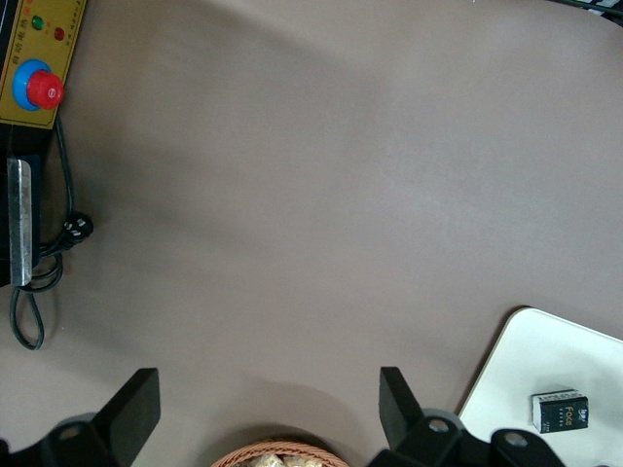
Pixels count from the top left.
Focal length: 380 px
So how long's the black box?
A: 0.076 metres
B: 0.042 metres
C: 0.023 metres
A
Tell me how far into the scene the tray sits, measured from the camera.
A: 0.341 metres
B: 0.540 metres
B
